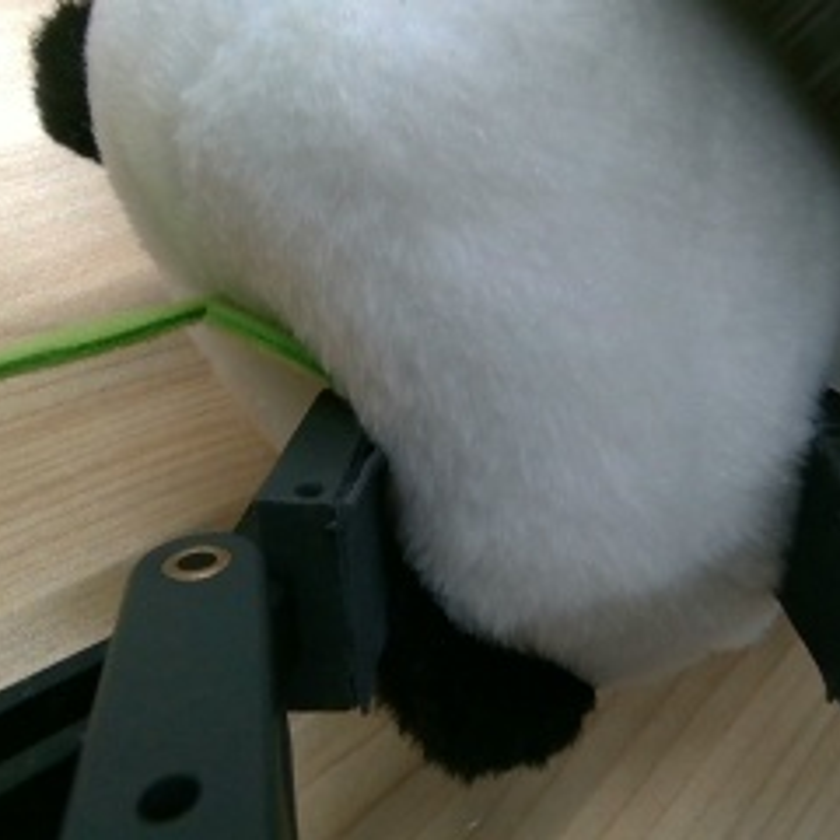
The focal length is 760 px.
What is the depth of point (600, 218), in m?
0.087
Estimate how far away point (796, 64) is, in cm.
8.6
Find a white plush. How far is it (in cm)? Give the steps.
Location: (519, 194)
Edge pixels: (341, 390), (750, 49)
Size in the image = √((750 − 341)² + (390 − 49)²) = 533 px
Actual size ≈ 6.0 cm
Depth = focal length × actual size / size in the image = 760 × 6.0 / 533 = 8.6 cm
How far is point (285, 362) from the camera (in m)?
0.096
